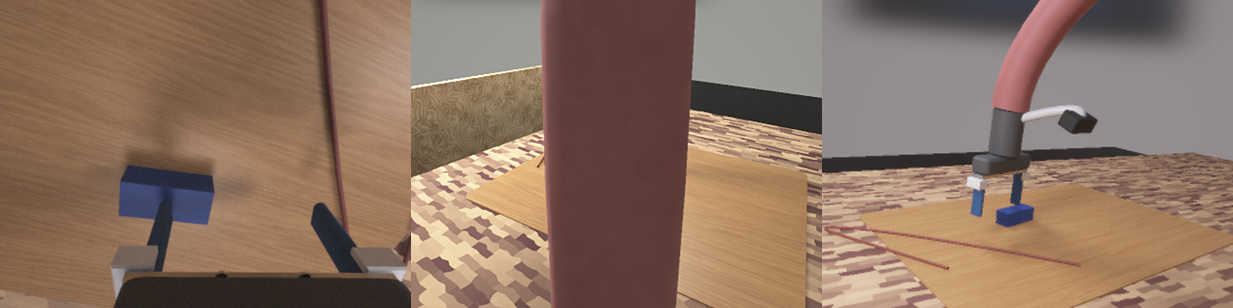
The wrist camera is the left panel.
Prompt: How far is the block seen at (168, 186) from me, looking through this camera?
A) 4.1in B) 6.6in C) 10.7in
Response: B

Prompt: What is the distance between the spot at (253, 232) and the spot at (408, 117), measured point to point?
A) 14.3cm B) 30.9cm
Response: A

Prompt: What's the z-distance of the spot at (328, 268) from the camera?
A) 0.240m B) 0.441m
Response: A

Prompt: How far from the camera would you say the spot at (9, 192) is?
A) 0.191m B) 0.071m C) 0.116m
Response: A

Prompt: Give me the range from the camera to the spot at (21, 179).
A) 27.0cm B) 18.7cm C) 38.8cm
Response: B

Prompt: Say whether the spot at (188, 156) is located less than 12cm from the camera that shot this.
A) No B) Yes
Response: A

